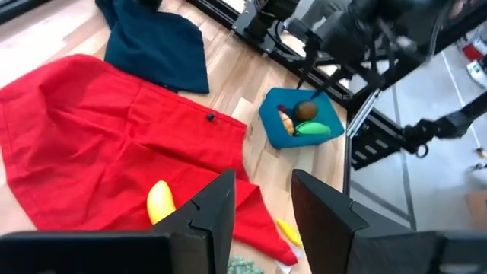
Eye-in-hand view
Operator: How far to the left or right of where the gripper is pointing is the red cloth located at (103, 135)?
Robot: 23.0cm to the left
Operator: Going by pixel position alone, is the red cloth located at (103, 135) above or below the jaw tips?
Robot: Above
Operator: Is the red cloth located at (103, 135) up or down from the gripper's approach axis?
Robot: Down
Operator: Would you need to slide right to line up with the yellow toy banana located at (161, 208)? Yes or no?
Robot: No
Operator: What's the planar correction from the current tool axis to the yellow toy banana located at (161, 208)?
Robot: 13.0cm to the left, 15.8cm down
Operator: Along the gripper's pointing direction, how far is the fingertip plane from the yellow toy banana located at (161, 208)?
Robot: 20.0cm
